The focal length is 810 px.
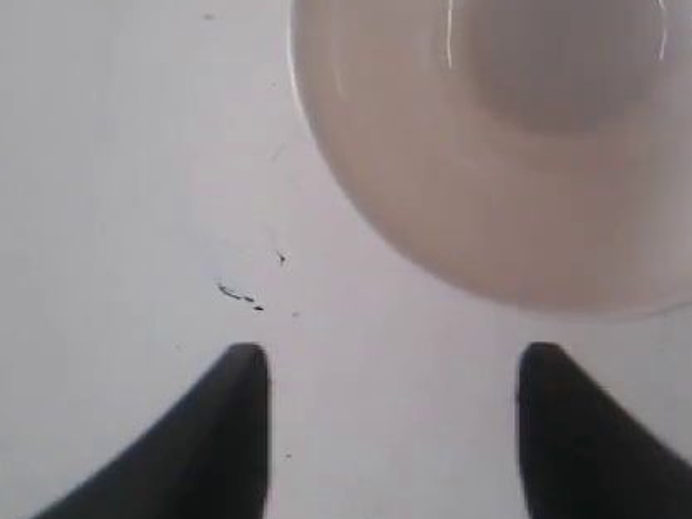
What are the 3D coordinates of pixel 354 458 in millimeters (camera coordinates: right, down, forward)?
(3, 56, 239)

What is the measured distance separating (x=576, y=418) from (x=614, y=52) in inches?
5.47

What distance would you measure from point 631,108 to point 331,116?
0.290 feet

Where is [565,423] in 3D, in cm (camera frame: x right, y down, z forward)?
(2.5, 1.9, 9.4)

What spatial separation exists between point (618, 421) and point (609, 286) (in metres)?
0.076

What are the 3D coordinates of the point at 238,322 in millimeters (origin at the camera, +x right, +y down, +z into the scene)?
(-31, 18, 237)

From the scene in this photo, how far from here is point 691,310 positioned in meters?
0.214

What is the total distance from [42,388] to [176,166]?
7.9 cm

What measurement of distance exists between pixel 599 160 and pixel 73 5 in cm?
15.0

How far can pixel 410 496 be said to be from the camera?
23.8cm

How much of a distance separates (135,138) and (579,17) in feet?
0.415

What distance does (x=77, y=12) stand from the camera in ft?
0.750

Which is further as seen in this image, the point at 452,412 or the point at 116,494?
the point at 452,412

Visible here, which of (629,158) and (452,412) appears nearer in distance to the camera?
(629,158)

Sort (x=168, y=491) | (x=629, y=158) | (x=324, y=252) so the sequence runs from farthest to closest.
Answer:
(x=324, y=252) > (x=629, y=158) > (x=168, y=491)

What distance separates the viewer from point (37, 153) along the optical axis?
0.783 ft

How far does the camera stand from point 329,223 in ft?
0.745

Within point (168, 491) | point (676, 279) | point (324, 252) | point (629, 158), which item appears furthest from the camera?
point (324, 252)

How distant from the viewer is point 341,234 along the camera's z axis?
22.7 cm

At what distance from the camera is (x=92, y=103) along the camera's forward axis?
0.233 m

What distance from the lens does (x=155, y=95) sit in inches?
9.02

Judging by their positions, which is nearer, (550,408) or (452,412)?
(550,408)

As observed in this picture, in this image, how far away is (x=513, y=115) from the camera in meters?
0.212
